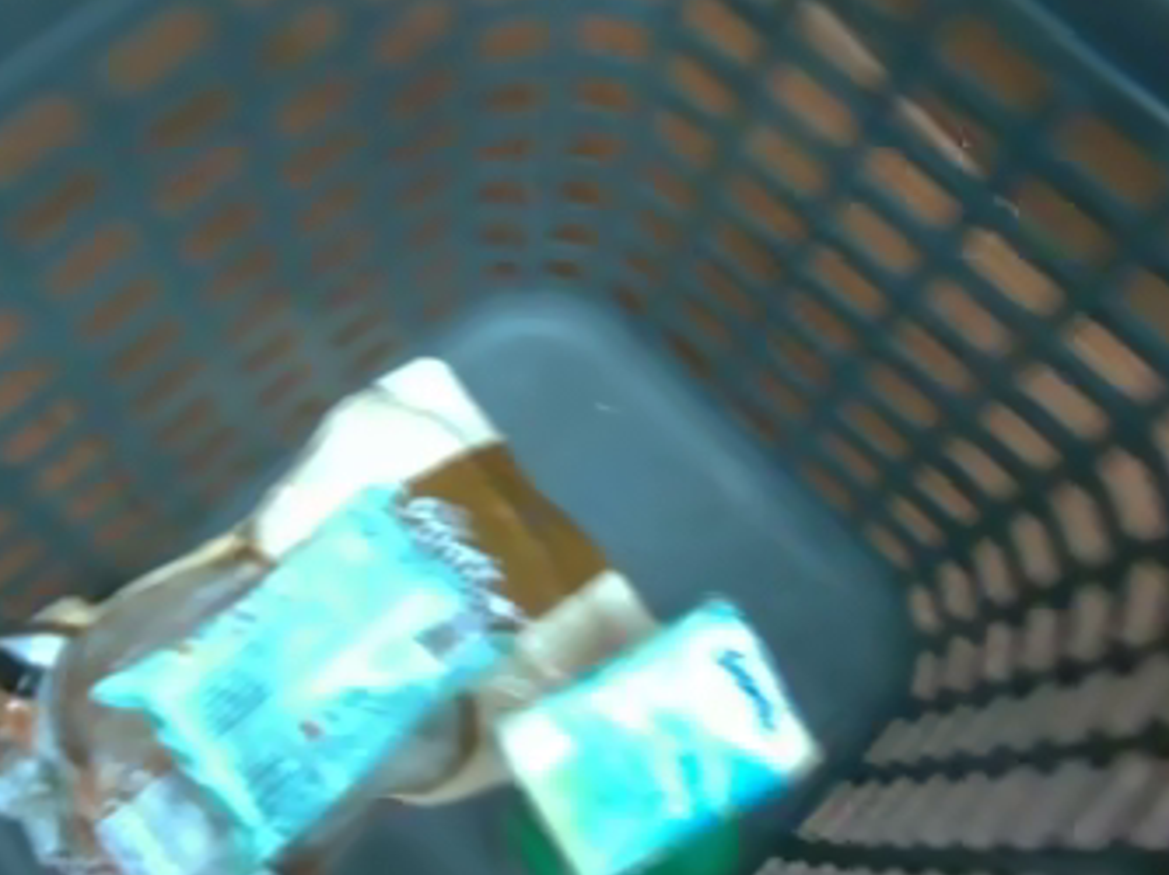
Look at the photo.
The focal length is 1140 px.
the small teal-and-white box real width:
5.3cm.
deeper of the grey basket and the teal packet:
The teal packet.
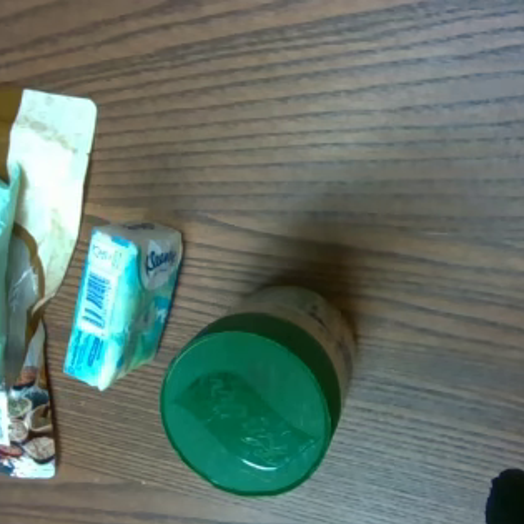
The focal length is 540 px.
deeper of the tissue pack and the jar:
The tissue pack.
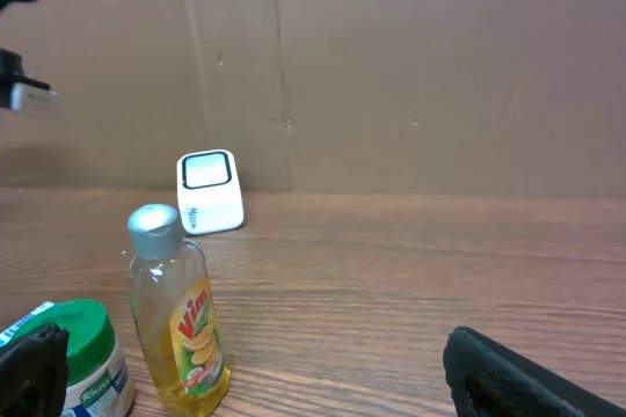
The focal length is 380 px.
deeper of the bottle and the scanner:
The scanner.
